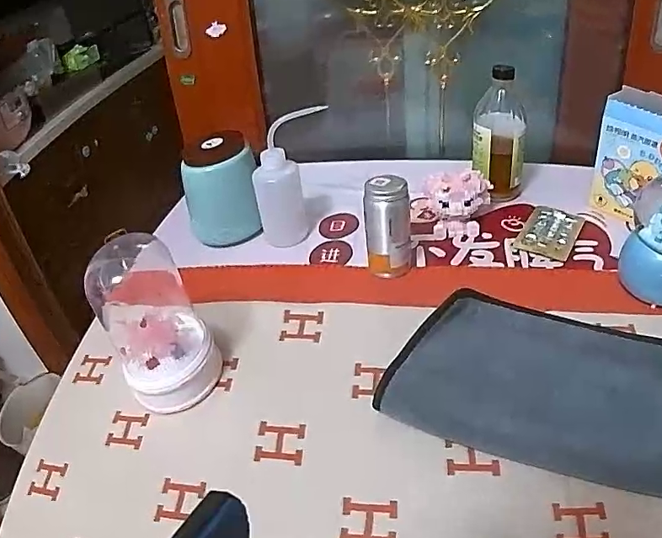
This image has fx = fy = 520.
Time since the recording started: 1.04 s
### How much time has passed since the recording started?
1.04 s have passed since the recording started.

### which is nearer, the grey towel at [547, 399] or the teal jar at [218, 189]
the grey towel

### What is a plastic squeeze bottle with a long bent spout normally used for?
It is used to squirt out a controlled stream of liquid.

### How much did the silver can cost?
The photo can't show that.

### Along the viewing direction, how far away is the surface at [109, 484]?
approx. 44.6 cm

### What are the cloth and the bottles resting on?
A table with a patterned cover

